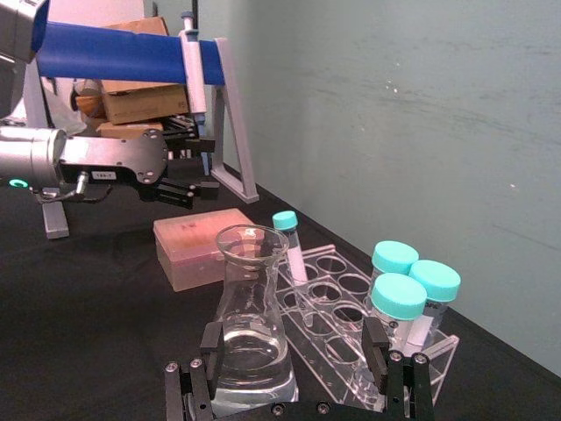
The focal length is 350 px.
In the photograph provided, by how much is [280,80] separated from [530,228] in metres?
0.87

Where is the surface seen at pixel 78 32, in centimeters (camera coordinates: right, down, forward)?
(-25.7, -22.9, 43.7)

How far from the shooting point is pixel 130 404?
10.41 inches

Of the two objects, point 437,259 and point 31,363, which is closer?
point 31,363

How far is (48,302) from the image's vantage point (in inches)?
14.01

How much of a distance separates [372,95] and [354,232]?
0.39 meters

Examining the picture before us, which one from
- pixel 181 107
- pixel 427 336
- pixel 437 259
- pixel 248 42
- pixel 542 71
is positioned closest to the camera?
pixel 427 336

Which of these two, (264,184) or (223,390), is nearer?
(223,390)

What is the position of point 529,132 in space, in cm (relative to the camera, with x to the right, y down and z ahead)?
(44.8, -14.1, 61.3)

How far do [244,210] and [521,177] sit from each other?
51.5cm

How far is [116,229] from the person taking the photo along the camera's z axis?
0.50m

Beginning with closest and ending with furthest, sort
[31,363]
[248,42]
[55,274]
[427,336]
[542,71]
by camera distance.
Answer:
[427,336]
[31,363]
[55,274]
[542,71]
[248,42]

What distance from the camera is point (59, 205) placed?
476mm

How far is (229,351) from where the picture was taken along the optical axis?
0.23 m

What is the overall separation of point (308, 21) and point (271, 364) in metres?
1.04

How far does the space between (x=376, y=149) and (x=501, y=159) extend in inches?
12.10

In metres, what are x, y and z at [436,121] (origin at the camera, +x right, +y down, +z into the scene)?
(0.344, -0.198, 0.754)

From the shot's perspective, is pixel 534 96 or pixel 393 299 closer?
pixel 393 299

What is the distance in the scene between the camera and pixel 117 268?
418 mm

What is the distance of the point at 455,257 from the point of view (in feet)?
2.56

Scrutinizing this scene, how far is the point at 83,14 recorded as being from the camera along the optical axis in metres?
2.10

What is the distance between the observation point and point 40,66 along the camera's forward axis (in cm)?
42.4

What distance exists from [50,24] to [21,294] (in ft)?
1.06
